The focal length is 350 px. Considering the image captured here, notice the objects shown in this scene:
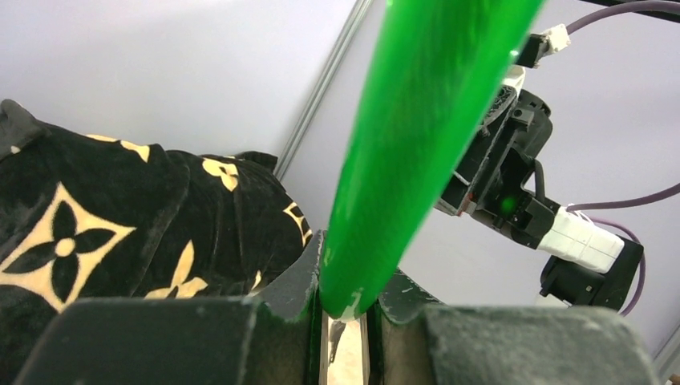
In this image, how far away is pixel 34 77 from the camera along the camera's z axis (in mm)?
529

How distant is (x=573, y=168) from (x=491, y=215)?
529 millimetres

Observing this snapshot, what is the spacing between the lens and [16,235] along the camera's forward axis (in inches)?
15.53

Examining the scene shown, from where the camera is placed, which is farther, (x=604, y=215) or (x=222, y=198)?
(x=604, y=215)

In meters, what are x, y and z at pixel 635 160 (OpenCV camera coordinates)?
(0.603, -0.066, 0.712)

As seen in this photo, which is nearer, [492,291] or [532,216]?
[532,216]

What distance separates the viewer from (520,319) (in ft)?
0.111

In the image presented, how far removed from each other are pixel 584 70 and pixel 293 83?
28.14 inches

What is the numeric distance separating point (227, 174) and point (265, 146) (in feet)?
1.020

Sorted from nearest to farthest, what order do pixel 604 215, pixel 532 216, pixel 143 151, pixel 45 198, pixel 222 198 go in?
pixel 532 216 < pixel 45 198 < pixel 143 151 < pixel 222 198 < pixel 604 215

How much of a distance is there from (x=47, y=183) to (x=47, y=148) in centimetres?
6.7

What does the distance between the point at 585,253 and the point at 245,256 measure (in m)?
0.556

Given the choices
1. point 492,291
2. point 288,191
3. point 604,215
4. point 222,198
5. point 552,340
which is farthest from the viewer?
point 288,191

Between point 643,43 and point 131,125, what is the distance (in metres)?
1.064

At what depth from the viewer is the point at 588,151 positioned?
74.8 centimetres

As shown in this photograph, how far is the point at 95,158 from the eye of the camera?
499 millimetres

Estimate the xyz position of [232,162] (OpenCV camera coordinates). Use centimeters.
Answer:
(-26.0, -6.9, 79.2)

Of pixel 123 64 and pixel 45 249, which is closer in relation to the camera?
pixel 45 249

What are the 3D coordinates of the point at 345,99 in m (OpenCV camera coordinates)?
(-0.001, -0.278, 1.042)

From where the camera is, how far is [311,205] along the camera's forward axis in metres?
1.057

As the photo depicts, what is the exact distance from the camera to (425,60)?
4.5 cm

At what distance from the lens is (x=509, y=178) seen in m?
0.353

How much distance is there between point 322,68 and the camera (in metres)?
1.049
